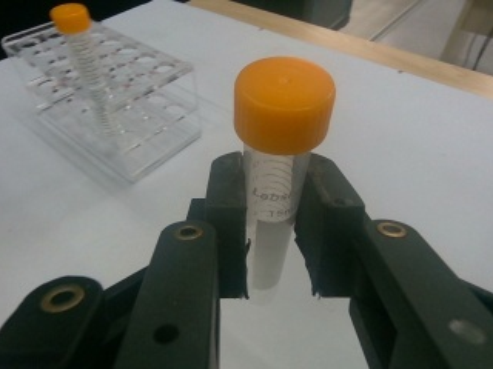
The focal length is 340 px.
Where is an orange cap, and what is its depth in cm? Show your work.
Pixel: (284, 85)
Endpoints: (285, 57), (285, 154)
Apparent span = 154 - 57 = 97 px
Actual span ~ 1.8 cm
Distance = focal length * actual span / apparent span = 340 * 1.8 / 97 = 6.3 cm
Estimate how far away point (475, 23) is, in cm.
124.1
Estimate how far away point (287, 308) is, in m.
0.204
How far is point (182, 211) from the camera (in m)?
0.254
